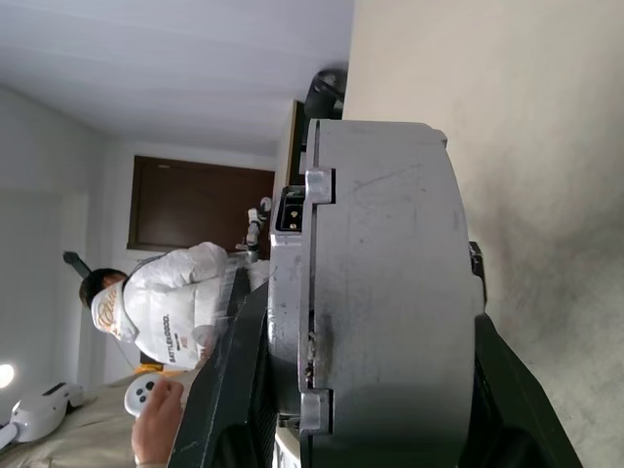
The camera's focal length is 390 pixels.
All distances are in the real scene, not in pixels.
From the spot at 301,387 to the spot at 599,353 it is 12.6 centimeters.
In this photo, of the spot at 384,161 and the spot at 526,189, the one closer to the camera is the spot at 384,161.
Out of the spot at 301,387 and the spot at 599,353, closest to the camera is the spot at 301,387.
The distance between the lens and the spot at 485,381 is 6.1 centimeters.
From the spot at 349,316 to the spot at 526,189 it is 15.6 centimeters.
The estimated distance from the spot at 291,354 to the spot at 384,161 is 4.0 centimeters.
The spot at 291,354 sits 6.9 centimeters from the camera.
